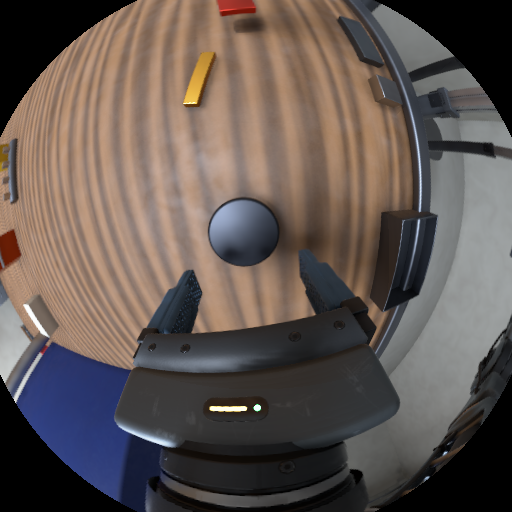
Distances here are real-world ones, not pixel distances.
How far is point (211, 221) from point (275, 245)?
0.084 metres

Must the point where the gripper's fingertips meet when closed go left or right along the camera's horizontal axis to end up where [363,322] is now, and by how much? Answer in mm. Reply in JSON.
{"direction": "right", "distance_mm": 57}

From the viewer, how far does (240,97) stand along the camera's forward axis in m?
0.158

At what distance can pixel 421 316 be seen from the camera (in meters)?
1.912

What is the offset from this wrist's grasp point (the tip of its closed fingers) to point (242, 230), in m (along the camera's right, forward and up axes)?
(-0.008, 0.049, 0.046)

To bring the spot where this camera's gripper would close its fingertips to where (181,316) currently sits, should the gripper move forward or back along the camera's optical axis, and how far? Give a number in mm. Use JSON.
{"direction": "back", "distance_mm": 46}

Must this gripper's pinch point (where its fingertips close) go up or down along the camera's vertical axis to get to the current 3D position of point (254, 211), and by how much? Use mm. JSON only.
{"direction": "up", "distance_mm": 68}

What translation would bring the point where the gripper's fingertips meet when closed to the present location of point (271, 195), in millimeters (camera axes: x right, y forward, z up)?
(29, 67, 98)

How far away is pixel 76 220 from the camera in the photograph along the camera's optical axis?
20.2 cm

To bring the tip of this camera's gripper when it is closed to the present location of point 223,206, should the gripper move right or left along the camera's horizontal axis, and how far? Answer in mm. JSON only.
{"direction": "left", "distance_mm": 30}

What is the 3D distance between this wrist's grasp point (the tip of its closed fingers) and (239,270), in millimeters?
113

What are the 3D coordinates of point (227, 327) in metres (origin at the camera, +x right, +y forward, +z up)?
(-0.057, 0.316, -0.143)

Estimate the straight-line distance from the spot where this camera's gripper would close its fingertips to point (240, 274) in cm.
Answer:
11.6

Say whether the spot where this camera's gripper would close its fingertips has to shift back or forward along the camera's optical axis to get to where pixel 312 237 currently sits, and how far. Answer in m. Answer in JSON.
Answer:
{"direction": "forward", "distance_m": 0.094}

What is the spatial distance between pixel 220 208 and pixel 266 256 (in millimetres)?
83

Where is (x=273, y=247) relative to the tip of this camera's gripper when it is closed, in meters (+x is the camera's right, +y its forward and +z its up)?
(0.030, 0.060, 0.026)

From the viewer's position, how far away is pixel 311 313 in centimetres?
31.2

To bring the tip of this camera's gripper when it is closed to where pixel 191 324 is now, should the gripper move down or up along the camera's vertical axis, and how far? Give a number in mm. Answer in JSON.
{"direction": "down", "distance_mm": 36}

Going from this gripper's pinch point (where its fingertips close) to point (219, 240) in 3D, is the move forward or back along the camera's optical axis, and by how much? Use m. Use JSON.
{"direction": "forward", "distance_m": 0.053}

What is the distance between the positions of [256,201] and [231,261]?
0.082m
